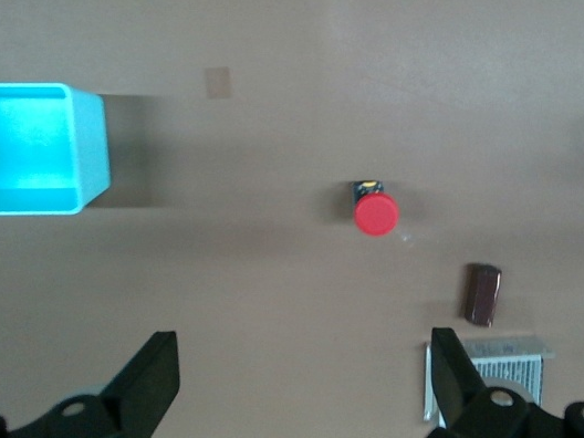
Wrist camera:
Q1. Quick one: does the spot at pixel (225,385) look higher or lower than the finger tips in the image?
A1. Lower.

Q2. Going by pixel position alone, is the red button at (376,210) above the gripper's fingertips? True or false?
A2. True.

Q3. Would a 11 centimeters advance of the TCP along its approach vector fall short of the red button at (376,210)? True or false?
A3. True.

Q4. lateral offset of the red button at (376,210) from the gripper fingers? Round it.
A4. Right: 5 centimeters.

